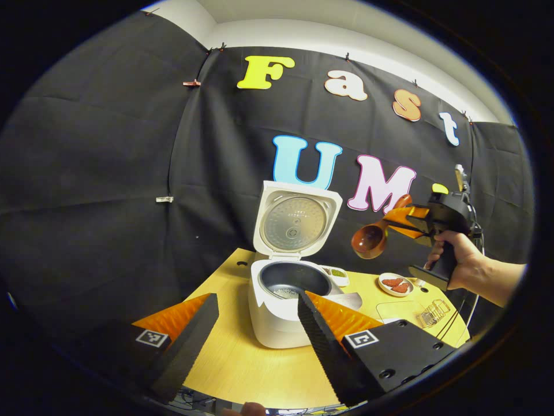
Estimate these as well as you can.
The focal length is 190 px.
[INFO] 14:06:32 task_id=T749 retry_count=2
Can you tell me whether the surface at x=311, y=248 or the surface at x=214, y=169 is closer to the camera?
=> The surface at x=311, y=248 is closer.
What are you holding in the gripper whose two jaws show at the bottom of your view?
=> Nothing that I can see.
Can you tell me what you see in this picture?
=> An open white cooker sits on a light wooden table before a black curtain with colourful letters, while a person's hand at the right holds a black and orange gripper with a brown ladle-like object, near a small dish of reddish-brown food.
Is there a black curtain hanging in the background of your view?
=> Yes, there is.
checking depth order, the rice cooker @ x=284, y=289 or the surface at x=399, y=178 nearer the camera?
=> It's the rice cooker @ x=284, y=289.
Do you think the surface at x=400, y=273 or the surface at x=387, y=308 is closer to the camera?
=> I'd say the surface at x=387, y=308.
camera to the surface at x=292, y=294 distance pls
=> Depth: 52.3 centimeters.
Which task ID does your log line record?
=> T749
